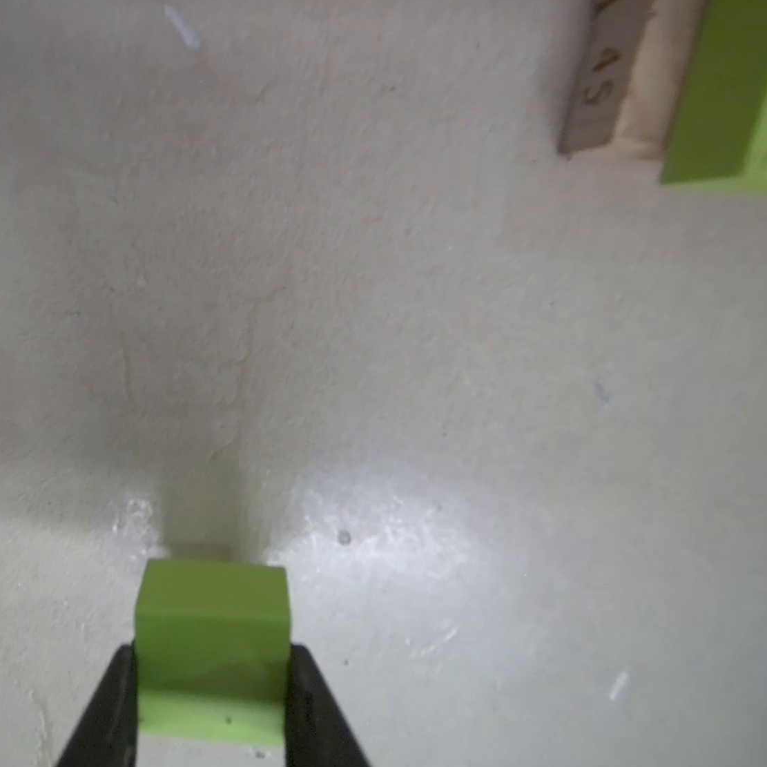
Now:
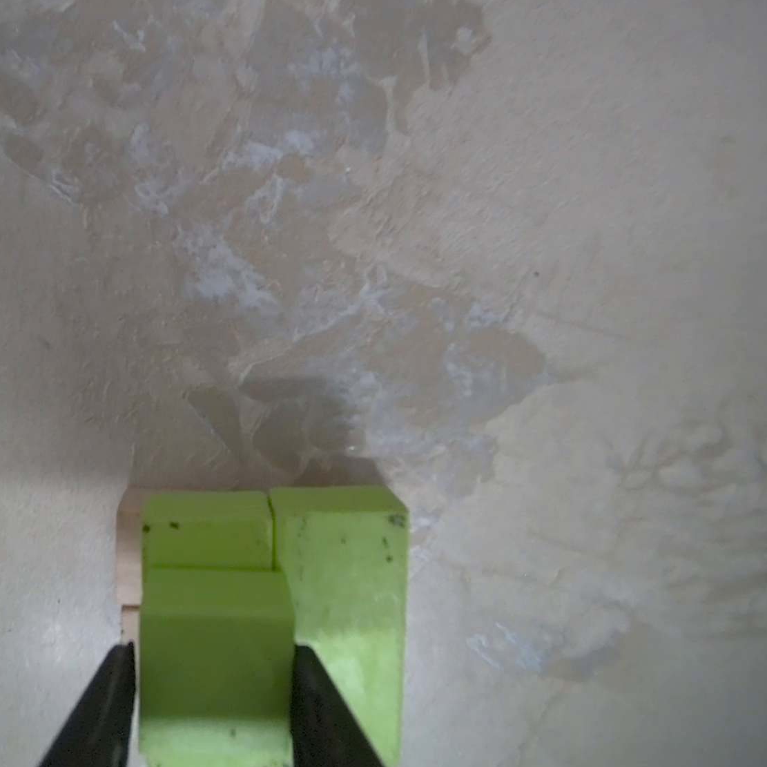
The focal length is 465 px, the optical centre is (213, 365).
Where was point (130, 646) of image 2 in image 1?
on the gripper
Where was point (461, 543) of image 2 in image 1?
out of view
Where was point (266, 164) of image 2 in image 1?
out of view
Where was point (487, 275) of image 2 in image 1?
out of view
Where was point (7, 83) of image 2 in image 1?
out of view
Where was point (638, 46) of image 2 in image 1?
out of view
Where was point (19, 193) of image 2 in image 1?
out of view
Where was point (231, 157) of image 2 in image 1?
out of view
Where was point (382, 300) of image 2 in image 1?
out of view
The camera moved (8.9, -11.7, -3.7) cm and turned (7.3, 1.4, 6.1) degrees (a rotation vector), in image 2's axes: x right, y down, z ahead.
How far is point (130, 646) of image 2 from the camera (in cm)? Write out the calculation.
In image 1: it moves with the camera, so can't triangulate
Depth ≈ 9.0 cm
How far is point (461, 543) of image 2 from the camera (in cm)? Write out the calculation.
In image 1: out of view, so can't triangulate
Depth ≈ 13.4 cm
